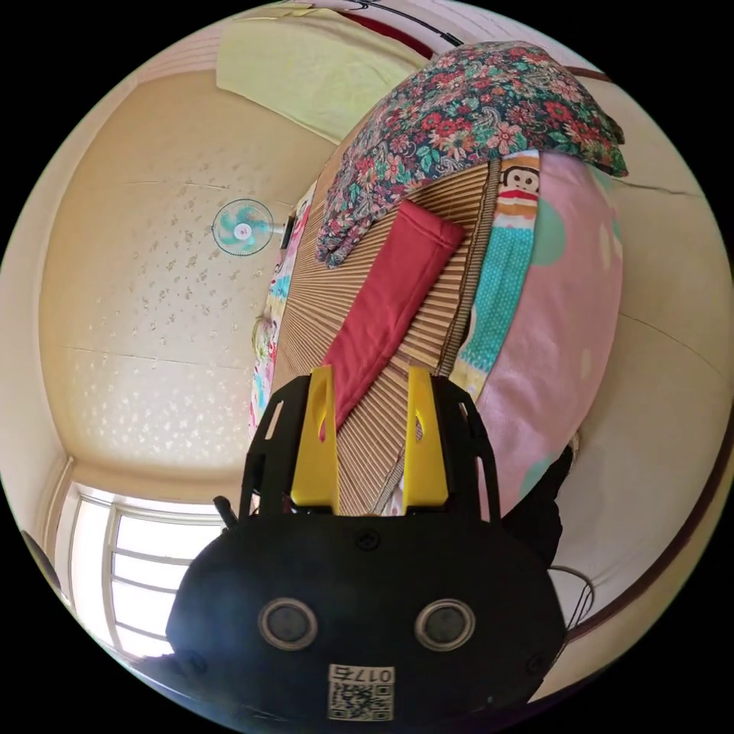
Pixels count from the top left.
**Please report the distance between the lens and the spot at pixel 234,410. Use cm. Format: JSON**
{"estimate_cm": 163.0}

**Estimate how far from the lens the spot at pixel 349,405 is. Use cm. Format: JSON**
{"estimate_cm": 27.9}

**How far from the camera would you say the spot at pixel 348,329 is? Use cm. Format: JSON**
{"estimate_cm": 29.9}

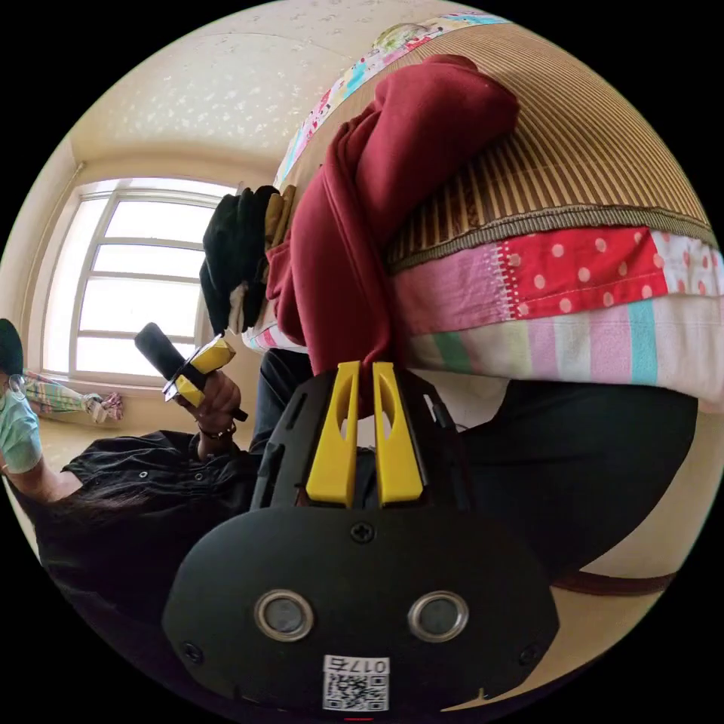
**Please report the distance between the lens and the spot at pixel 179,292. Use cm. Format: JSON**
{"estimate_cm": 127.7}

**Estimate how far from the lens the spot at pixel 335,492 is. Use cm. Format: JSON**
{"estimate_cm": 6.0}

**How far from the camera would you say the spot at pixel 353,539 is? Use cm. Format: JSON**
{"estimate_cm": 4.3}

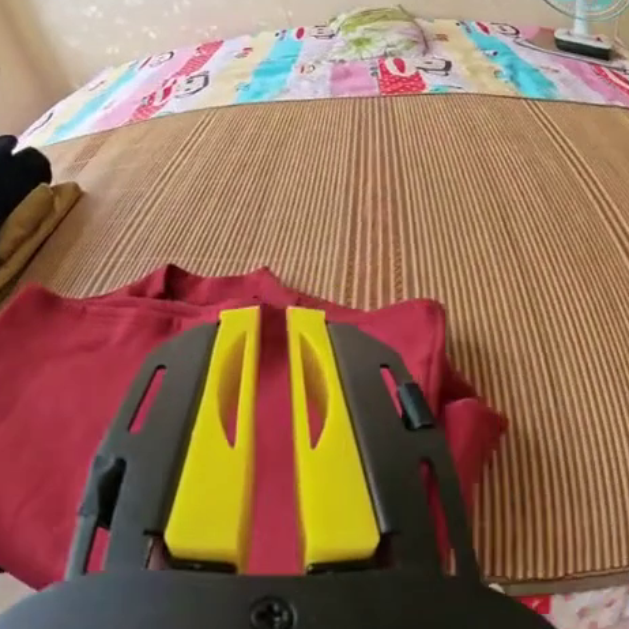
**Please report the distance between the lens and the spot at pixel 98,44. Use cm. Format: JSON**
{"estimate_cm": 127.7}

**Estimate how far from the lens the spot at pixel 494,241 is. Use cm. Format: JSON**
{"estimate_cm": 42.0}

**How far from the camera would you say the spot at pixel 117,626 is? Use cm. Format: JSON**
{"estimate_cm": 3.8}

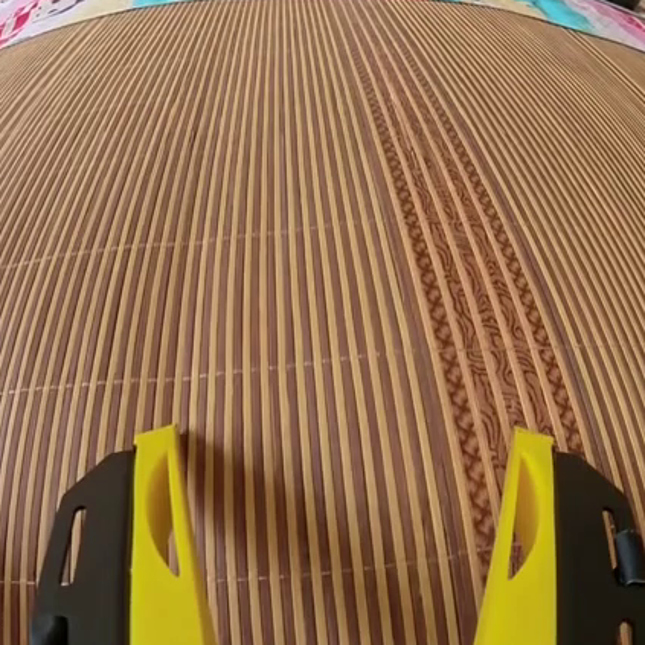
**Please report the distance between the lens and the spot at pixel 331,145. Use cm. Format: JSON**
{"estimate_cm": 28.0}

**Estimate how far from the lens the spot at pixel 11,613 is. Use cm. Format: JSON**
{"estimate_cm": 11.6}

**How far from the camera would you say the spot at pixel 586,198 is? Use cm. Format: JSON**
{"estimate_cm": 26.7}

